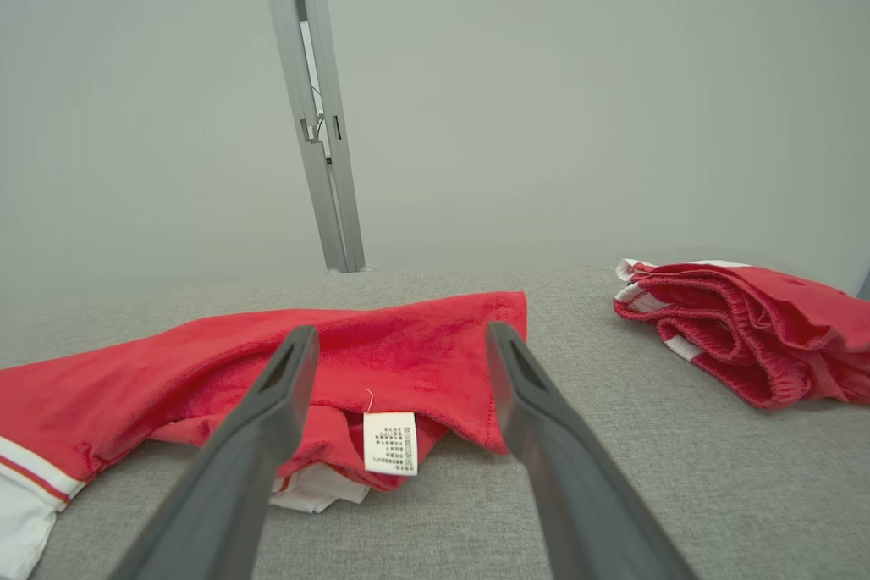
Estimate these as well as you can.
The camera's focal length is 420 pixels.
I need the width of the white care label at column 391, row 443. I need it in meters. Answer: 0.025
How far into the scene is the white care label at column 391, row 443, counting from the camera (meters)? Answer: 0.200
